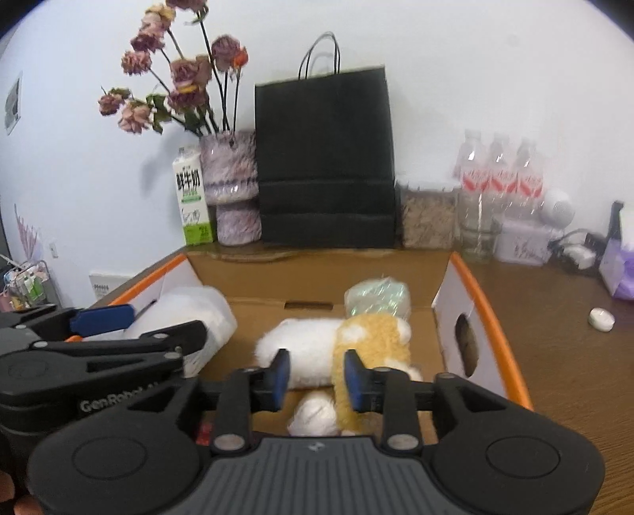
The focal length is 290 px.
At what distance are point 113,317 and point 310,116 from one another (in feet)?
1.488

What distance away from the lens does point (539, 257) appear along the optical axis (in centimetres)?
41.3

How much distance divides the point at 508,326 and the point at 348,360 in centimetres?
26.0

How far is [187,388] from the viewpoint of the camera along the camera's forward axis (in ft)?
0.257

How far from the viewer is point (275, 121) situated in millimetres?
480

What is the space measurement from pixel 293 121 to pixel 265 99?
7.6 centimetres

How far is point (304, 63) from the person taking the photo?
0.494m

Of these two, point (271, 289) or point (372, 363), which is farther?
point (271, 289)

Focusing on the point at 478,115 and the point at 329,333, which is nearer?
the point at 329,333

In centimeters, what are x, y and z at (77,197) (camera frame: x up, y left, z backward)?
(36.5, 98.6, -86.9)

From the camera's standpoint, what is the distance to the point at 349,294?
28.5 centimetres

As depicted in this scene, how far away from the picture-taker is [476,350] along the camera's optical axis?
0.617ft

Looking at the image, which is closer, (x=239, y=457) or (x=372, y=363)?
(x=239, y=457)

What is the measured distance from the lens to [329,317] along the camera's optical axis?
13.08 inches

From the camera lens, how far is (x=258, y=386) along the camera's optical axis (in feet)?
0.303

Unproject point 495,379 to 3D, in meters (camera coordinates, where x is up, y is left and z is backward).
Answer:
(-0.056, -0.107, -0.148)

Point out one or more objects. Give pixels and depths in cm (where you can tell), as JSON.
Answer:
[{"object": "small white disc", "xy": [601, 318]}, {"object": "open cardboard box", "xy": [482, 301], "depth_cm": 20.0}]

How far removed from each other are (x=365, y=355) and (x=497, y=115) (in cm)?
56.5
